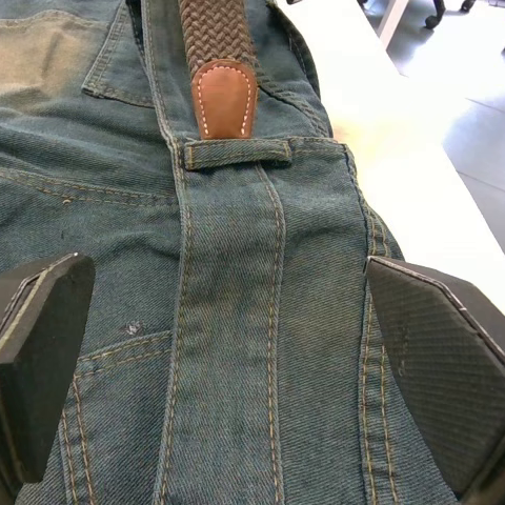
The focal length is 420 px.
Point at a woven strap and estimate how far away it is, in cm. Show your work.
Position in the image: (215, 28)
Endpoints: (184, 39), (247, 29)
Size in pixels = √((247 - 184)² + (39 - 29)²) = 64 px
Real size ≈ 3.3 cm
Distance = focal length · real size / size in pixels = 420 · 3.3 / 64 = 21.7 cm
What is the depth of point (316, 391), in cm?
16.6
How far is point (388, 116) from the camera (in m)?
0.297
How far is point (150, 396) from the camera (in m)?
0.159
